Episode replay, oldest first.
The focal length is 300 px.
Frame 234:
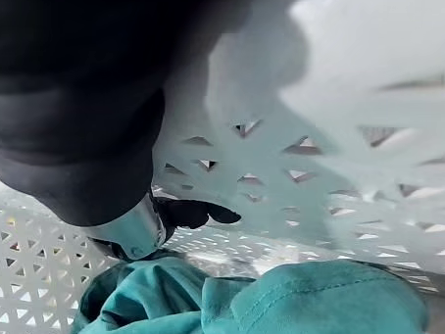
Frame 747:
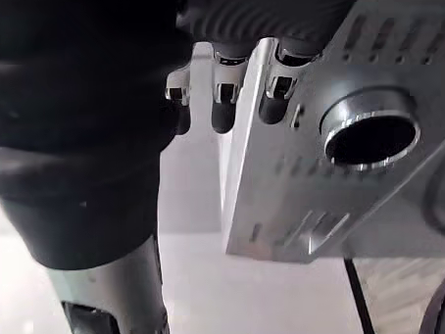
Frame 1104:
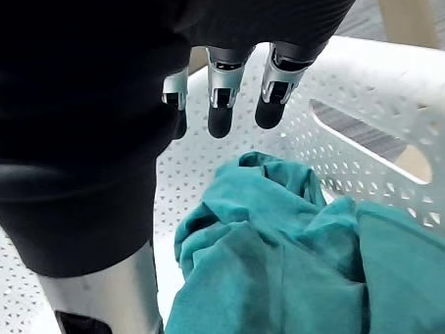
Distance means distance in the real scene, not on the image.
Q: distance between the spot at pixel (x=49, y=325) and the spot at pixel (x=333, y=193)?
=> 299 mm.
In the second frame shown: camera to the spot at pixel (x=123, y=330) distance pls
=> 64 mm.
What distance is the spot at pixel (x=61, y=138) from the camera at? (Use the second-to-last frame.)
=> 48 mm.
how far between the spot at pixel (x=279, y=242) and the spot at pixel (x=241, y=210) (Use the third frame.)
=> 47 mm.
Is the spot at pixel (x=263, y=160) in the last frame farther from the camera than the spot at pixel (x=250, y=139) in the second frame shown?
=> Yes.
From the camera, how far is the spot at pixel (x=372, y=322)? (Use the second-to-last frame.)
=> 1459 mm.
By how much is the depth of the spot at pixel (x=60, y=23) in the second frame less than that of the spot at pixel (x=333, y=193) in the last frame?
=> 224 mm.
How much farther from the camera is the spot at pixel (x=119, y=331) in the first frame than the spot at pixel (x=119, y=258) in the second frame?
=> 96 mm.
